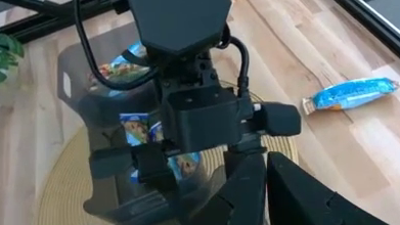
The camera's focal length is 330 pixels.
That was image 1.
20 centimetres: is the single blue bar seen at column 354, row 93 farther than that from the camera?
Yes.

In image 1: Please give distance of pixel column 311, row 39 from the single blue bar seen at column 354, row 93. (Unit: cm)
Approximately 16 centimetres.

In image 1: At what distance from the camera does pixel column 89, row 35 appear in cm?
Approximately 74 centimetres.

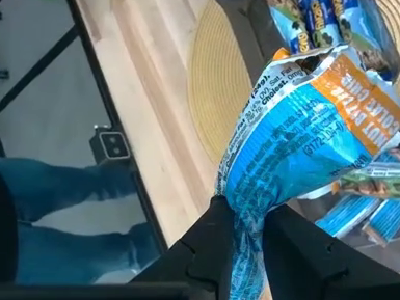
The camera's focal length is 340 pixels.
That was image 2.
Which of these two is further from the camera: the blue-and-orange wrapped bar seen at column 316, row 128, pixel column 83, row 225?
Pixel column 83, row 225.

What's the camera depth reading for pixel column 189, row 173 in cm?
Approximately 48 centimetres.

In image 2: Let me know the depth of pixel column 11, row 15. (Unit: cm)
Approximately 220 centimetres.

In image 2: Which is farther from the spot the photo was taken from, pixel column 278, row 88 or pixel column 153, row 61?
Pixel column 153, row 61.

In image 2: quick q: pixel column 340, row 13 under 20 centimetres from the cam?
No.

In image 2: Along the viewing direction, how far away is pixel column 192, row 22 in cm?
Approximately 47 centimetres.

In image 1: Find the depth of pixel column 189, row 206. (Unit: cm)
Approximately 40 centimetres.

